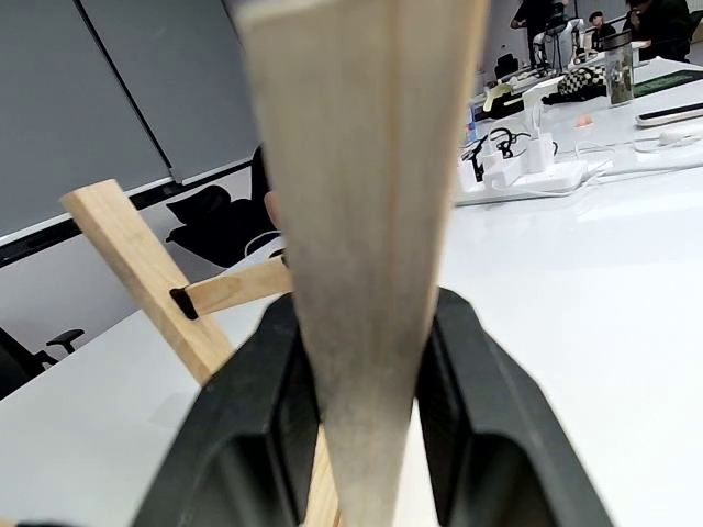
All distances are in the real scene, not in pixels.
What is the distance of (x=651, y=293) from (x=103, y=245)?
403 mm

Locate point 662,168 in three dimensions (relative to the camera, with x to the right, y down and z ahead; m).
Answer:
(0.444, -0.162, 0.478)

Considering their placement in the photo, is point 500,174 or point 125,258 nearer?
point 125,258

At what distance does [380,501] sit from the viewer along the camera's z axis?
0.326ft

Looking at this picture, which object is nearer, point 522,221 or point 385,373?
point 385,373

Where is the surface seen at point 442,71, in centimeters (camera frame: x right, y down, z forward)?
(1.1, -2.8, 4.4)

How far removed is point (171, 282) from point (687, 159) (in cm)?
67.5

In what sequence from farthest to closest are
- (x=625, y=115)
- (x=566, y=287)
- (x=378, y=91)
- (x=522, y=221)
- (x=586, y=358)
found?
(x=625, y=115) → (x=522, y=221) → (x=566, y=287) → (x=586, y=358) → (x=378, y=91)

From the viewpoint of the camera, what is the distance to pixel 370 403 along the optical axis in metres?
0.07

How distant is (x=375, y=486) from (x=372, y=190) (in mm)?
85

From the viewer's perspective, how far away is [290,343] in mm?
63

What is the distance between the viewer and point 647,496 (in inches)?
6.38

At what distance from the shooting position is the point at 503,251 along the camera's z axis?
428 millimetres

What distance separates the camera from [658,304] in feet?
0.87

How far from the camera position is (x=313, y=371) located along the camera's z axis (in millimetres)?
68

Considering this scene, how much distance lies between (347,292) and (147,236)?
200 millimetres

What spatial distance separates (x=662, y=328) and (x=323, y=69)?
31.2cm

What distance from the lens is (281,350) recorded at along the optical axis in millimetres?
61

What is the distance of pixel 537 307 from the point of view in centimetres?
31.2

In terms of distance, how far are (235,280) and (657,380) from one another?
27.4cm

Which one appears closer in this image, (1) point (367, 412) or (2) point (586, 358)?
(1) point (367, 412)

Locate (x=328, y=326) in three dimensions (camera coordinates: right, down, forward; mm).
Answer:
(-5, 9, 62)

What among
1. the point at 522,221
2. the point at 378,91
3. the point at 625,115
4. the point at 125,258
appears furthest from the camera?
the point at 625,115
